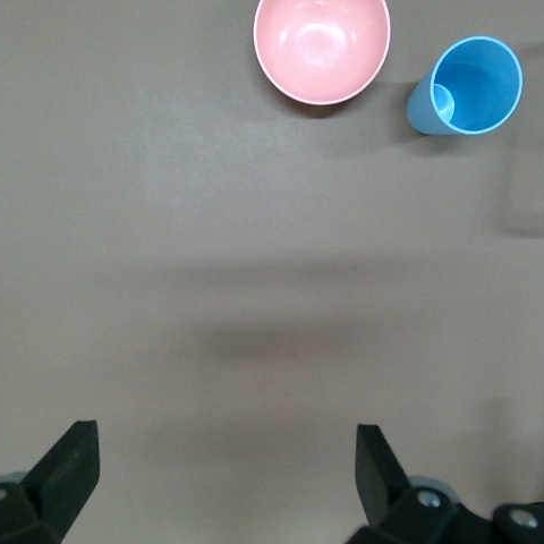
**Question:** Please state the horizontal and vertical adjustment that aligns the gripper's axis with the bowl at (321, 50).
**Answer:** 80 mm to the right, 262 mm up

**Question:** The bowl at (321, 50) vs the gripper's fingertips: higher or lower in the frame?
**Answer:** higher

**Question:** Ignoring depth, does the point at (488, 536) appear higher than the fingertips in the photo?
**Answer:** no

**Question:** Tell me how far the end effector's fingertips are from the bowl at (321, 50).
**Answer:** 434 mm

